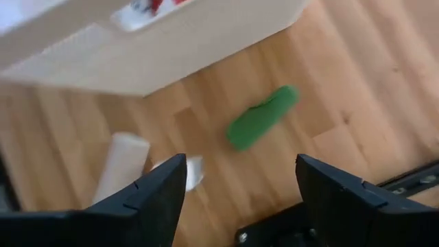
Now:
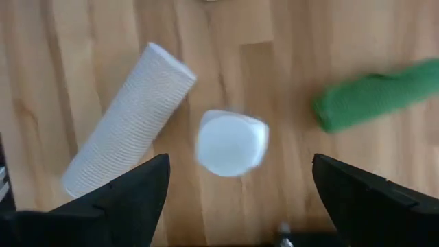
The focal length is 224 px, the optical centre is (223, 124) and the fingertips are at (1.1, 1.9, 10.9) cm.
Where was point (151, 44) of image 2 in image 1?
[116, 134]
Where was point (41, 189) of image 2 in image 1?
out of view
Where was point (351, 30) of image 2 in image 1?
[235, 83]
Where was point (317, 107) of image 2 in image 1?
[229, 137]
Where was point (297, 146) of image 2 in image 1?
[231, 167]
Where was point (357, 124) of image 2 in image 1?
[260, 138]
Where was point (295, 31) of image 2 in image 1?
[202, 95]
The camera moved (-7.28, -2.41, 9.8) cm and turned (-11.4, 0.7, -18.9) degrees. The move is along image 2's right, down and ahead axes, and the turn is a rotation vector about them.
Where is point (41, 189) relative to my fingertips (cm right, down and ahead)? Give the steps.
In image 1: out of view, so can't triangulate
Depth: about 24.7 cm
Right of the camera: about -20.4 cm
Down from the camera: about 7.3 cm
Offset = (right, down, depth) - fingertips = (-20.4, 7.3, 24.7) - (1.1, 1.9, 10.9) = (-21.5, 5.4, 13.8) cm
Between the fingers? no
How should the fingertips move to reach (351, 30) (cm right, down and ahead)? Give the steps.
In image 1: (235, 83)
Lens distortion: small
Corrected for the turn = (235, 83) rotated by (11.4, -0.7, 18.9) degrees = (254, 42)
Disparity in x = 254 - 351 = -97 px
Pixels from centre = 254 - 223 = 31 px
Depth = (focal length * move right - pixels from centre * move ahead) / disparity = (224 * (-7.28) - 31 * 9.8) / (-97) = (-1630.72 - 303.8) / (-97) = -1934.52 / (-97) = 19.9 cm
Right of the camera: about 11.5 cm
Down from the camera: about -8.5 cm
Offset = (right, down, depth) - fingertips = (11.5, -8.5, 19.9) - (1.1, 1.9, 10.9) = (10.4, -10.4, 9.0) cm
Between the fingers? no
